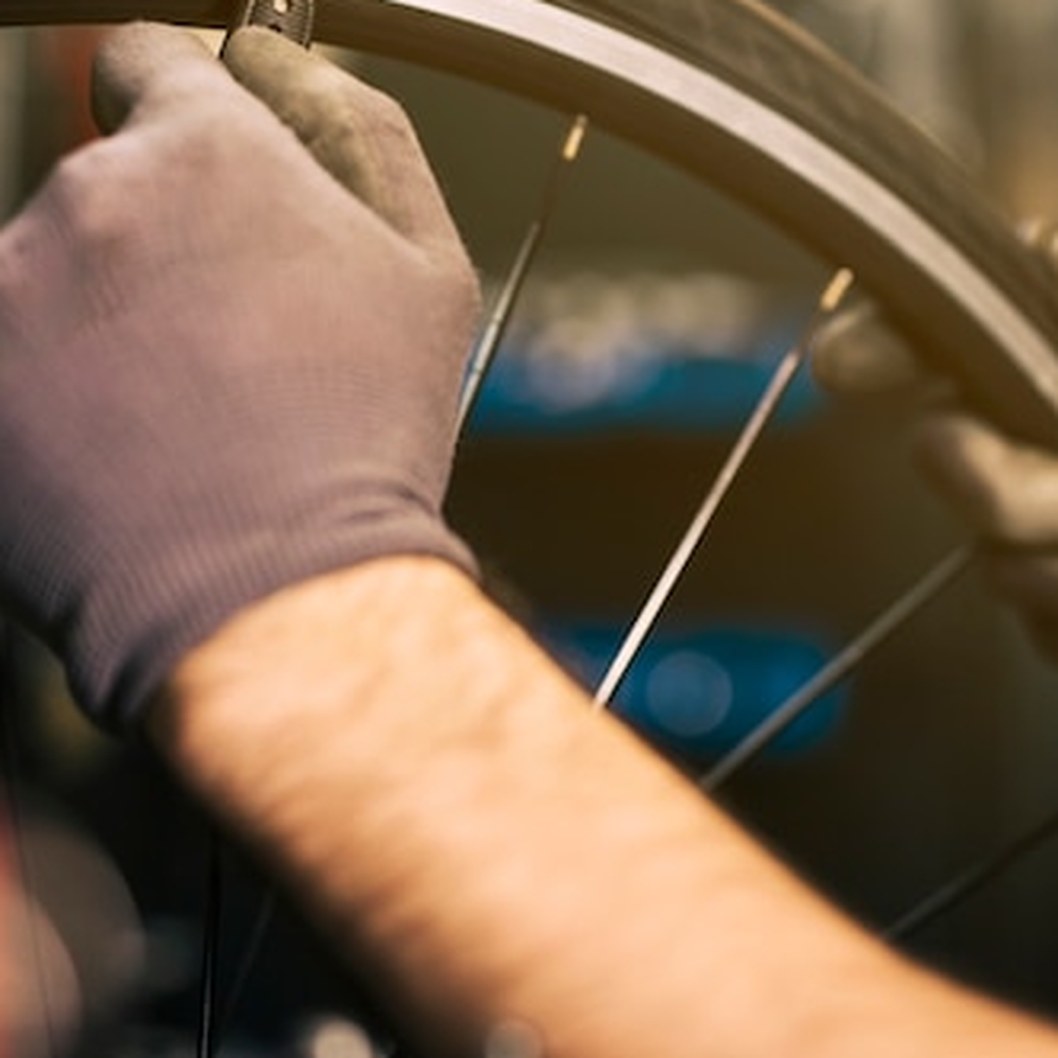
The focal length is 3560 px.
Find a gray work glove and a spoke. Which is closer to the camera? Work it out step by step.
Gray work glove: at (195, 358), depth: about 72.6 cm
Spoke: at (718, 489), depth: about 94.6 cm
Comparison: 72.6 < 94.6
Closer: gray work glove
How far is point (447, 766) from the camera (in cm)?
72.4
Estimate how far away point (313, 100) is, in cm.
77.0
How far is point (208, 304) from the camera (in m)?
0.73
